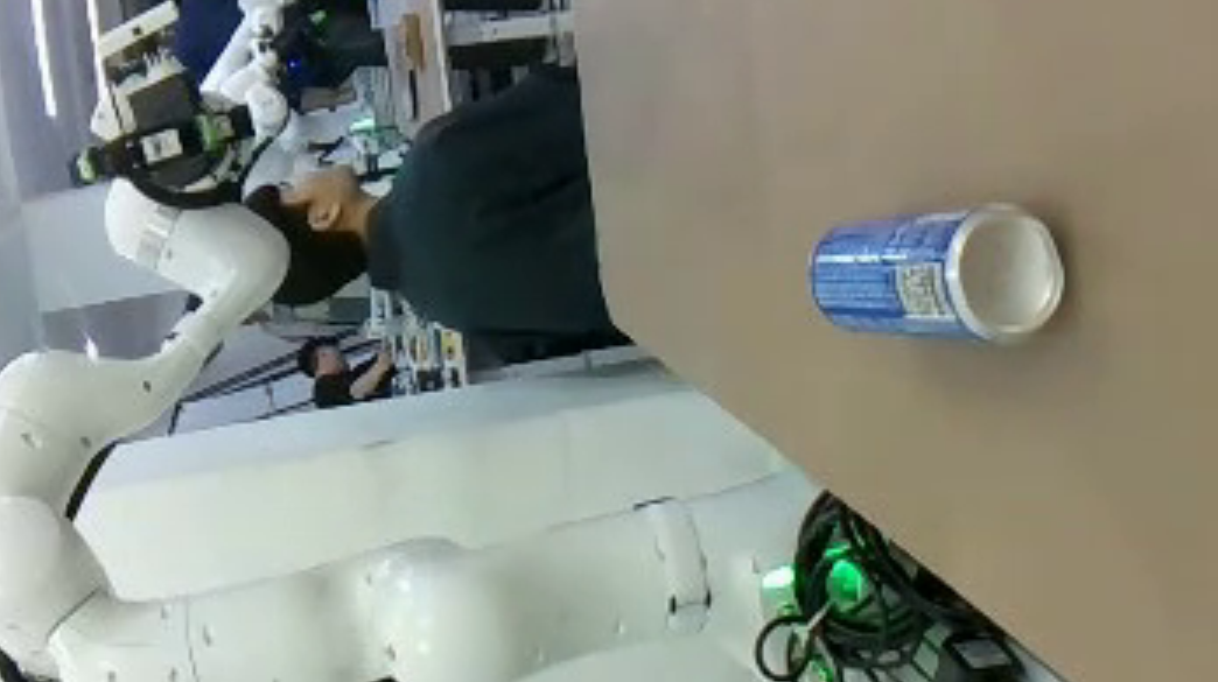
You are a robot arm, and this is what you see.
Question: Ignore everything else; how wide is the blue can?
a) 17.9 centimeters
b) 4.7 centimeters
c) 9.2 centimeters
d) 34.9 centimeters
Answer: b) 4.7 centimeters

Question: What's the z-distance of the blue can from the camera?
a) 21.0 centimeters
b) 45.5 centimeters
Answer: b) 45.5 centimeters

